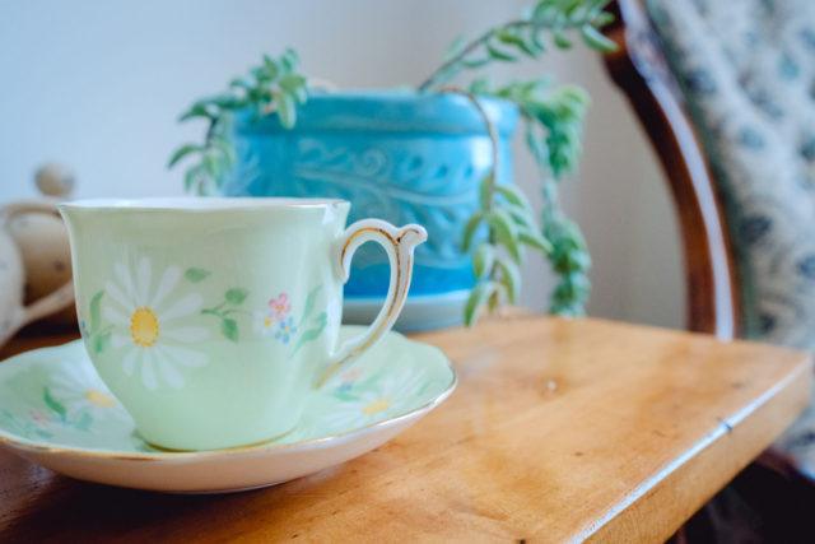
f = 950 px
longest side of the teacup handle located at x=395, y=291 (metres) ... 0.054
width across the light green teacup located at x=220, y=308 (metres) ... 0.095
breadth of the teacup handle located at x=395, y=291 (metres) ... 0.022
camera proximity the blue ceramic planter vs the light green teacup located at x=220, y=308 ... light green teacup
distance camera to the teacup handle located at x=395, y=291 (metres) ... 0.297
